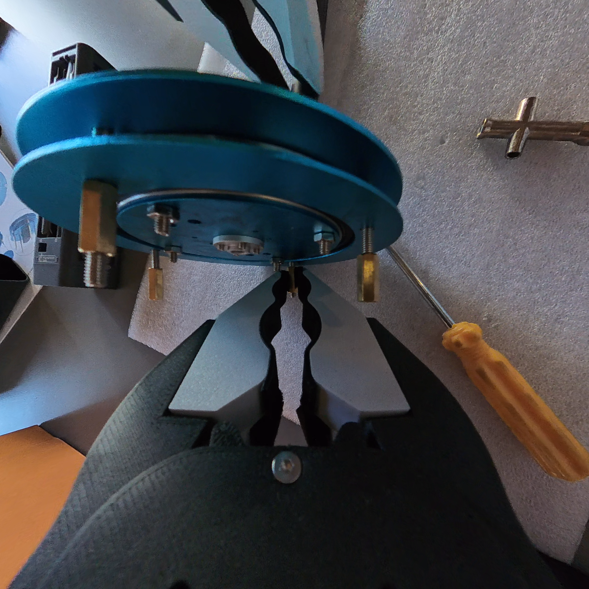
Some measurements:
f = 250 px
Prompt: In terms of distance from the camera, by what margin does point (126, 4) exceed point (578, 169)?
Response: 9.8 cm farther.

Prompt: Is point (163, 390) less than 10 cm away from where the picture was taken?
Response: Yep

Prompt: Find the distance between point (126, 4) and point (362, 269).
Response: Around 31.9 cm, point to point.

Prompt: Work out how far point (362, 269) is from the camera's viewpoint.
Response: Estimated at 7.9 cm.

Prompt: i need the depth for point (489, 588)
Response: About 3.7 cm.

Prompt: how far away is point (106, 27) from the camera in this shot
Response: It's 21.8 cm away.

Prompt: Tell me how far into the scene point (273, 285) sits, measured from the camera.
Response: Around 11.6 cm.

